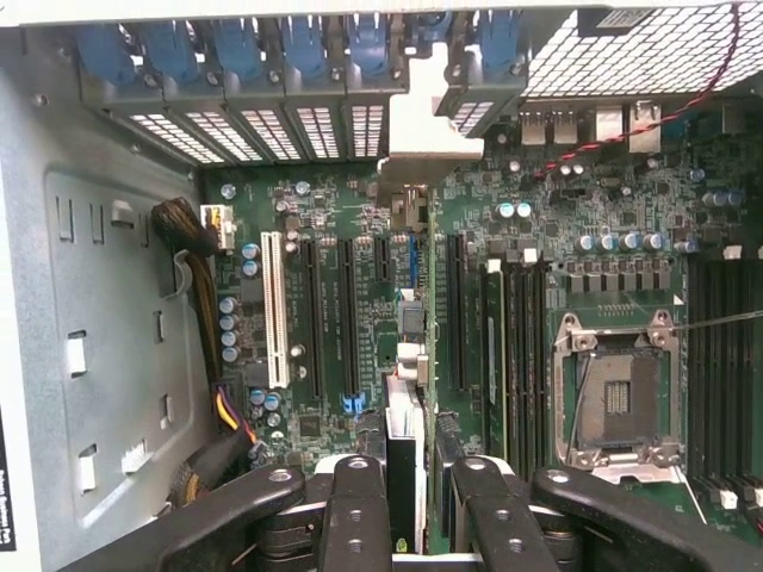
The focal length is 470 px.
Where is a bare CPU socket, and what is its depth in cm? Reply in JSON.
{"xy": [619, 399], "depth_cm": 27.6}
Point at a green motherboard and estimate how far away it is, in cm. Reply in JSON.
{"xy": [597, 216], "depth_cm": 27.1}
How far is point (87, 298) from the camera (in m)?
0.157
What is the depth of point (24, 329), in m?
0.127
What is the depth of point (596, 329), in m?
0.274
